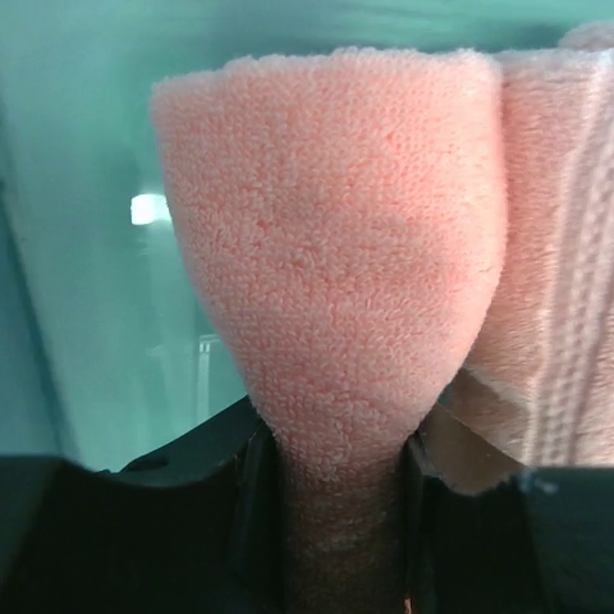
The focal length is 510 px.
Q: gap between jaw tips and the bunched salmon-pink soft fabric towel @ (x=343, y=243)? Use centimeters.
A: 7.5 cm
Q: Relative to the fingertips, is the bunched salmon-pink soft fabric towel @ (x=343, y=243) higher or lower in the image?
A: higher
